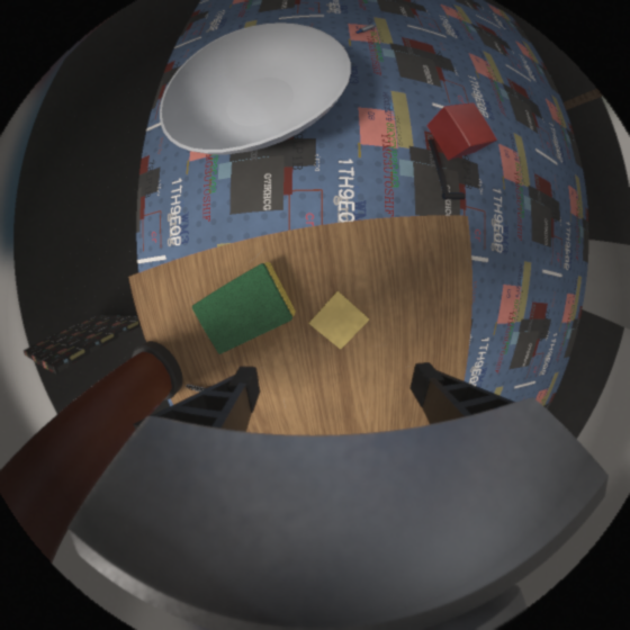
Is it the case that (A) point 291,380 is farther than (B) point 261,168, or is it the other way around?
(A) point 291,380

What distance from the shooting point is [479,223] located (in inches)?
7.96

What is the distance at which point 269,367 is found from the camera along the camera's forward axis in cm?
26.2

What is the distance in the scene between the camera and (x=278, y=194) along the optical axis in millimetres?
207

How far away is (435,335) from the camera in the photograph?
24.3 cm

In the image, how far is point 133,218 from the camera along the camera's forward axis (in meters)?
0.903

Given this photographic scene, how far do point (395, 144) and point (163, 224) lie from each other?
28.5cm

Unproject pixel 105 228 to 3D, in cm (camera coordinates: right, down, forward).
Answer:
(-134.0, -55.0, 91.4)

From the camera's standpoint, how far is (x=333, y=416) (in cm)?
28.0

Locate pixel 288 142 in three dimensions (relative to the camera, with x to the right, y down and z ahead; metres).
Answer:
(-0.028, -0.184, 0.190)

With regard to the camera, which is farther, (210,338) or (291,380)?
(291,380)

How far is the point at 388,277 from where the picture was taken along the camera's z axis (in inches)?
8.92

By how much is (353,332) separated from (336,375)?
5.9 centimetres

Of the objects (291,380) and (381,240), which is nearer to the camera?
(381,240)

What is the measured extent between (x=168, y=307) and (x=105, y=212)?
147.2 cm

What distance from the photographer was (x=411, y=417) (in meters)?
0.279

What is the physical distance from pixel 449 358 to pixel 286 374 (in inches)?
8.21
